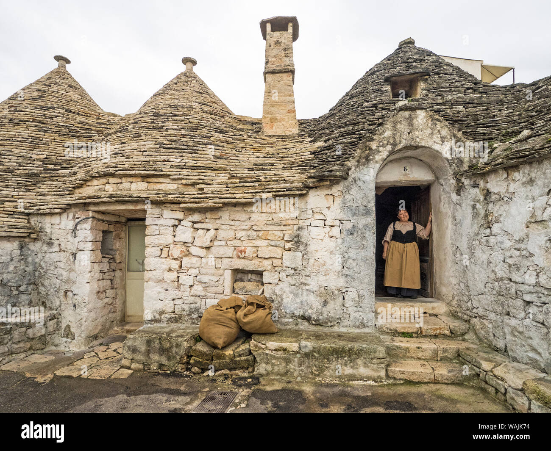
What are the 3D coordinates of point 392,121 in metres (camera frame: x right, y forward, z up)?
(2.02, 4.57, 1.80)

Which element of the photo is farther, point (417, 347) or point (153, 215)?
point (153, 215)

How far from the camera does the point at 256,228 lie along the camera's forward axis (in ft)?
15.5

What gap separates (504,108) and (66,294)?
8.76 meters

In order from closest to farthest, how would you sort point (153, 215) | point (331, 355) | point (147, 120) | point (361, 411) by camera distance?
point (361, 411)
point (331, 355)
point (153, 215)
point (147, 120)

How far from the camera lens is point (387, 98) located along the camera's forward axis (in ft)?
17.1

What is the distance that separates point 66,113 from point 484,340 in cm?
1060

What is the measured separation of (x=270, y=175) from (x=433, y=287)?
3858 mm

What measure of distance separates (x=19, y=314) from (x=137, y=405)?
12.2ft

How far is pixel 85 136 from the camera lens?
7.09 meters

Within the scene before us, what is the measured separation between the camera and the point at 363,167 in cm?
451

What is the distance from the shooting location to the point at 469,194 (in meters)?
4.21

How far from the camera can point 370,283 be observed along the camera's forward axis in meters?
4.40

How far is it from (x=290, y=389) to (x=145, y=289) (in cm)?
299

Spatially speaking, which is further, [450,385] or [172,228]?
[172,228]

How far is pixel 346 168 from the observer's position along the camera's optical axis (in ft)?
14.6

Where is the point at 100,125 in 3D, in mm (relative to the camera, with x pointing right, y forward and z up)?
(-4995, 7574, 2858)

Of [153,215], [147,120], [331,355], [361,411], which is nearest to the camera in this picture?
[361,411]

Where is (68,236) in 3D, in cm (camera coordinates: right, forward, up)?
(-406, 519, -22)

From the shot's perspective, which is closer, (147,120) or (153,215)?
(153,215)

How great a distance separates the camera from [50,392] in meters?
3.69

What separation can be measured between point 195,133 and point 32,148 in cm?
417

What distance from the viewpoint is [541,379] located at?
297 cm
